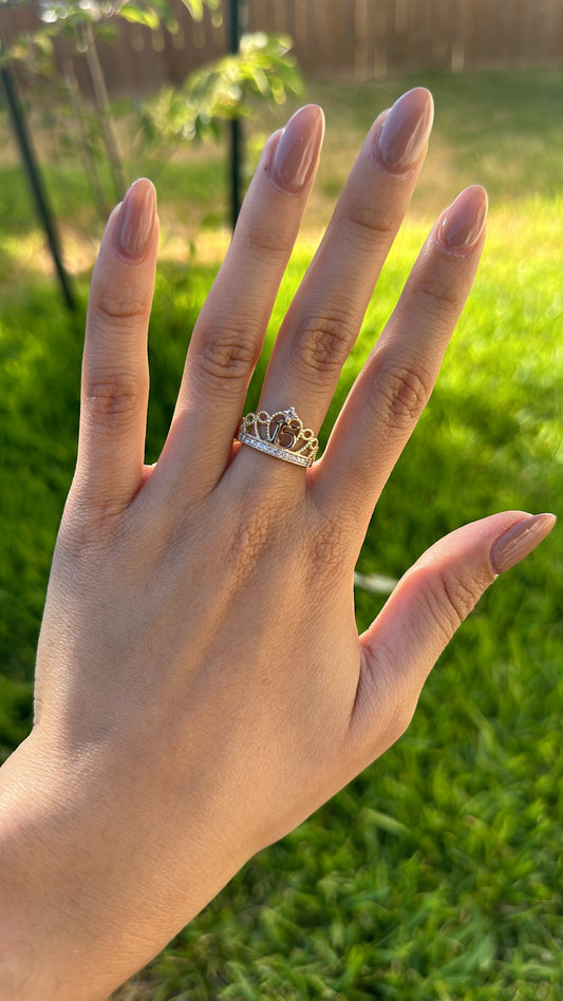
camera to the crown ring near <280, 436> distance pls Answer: 21.6 centimetres
